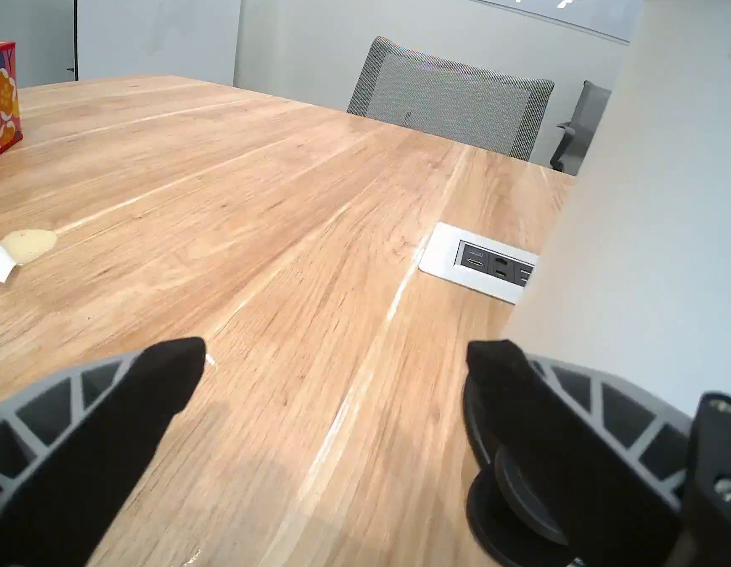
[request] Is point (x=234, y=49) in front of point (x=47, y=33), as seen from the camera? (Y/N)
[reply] N.
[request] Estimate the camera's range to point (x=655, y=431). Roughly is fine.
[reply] 3 in.
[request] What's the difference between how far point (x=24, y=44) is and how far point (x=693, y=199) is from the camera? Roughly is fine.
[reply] 52 in.
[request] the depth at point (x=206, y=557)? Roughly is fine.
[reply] 6 in.
